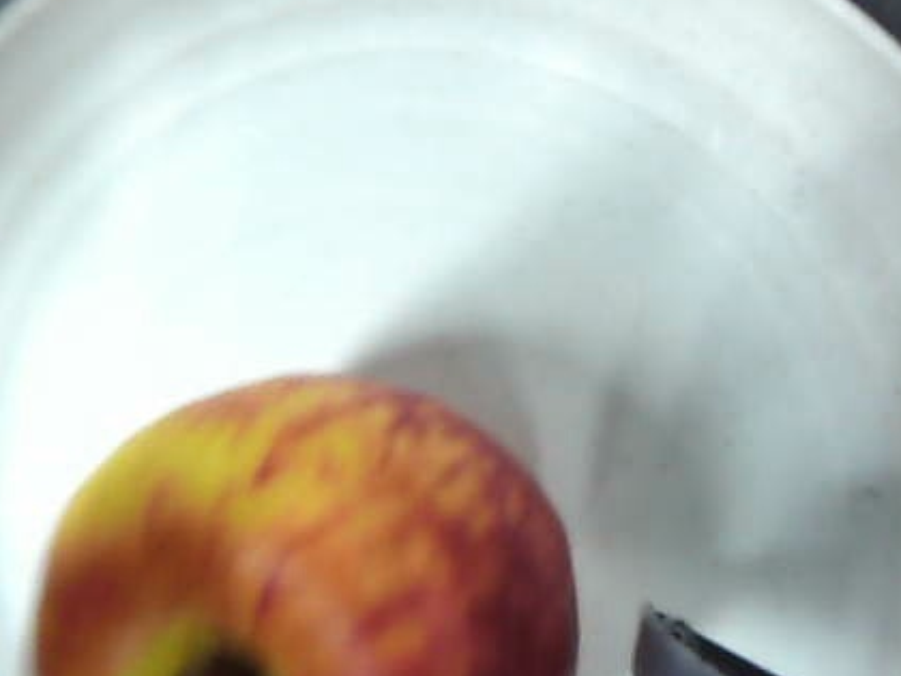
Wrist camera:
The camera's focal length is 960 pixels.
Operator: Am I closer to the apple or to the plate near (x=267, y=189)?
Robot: the apple
